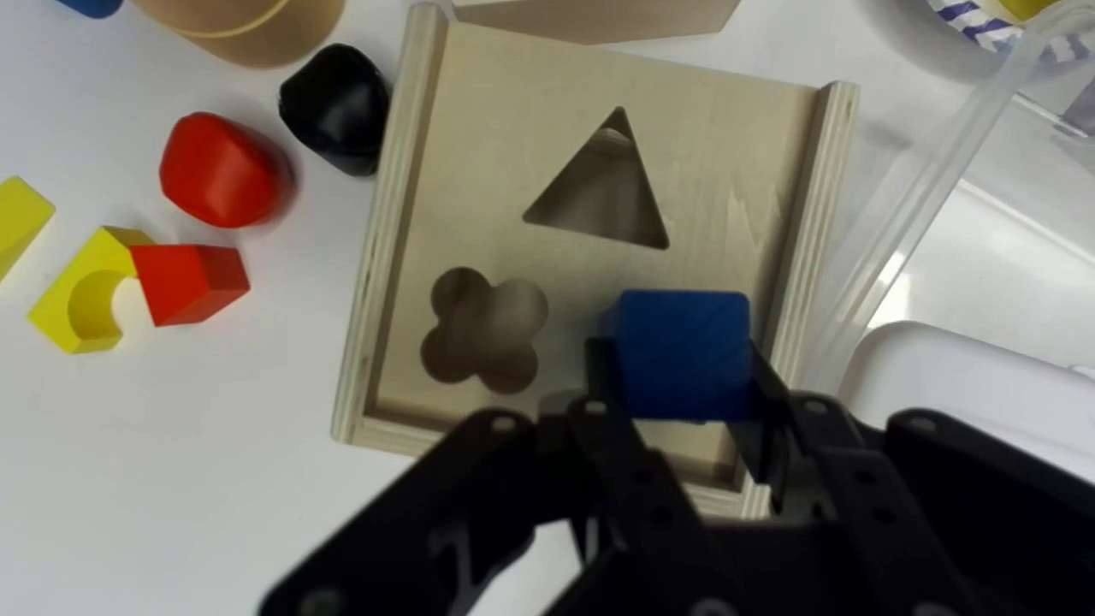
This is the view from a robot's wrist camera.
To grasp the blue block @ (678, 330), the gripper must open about 3.2 cm.
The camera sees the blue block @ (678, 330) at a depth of 14.2 cm.
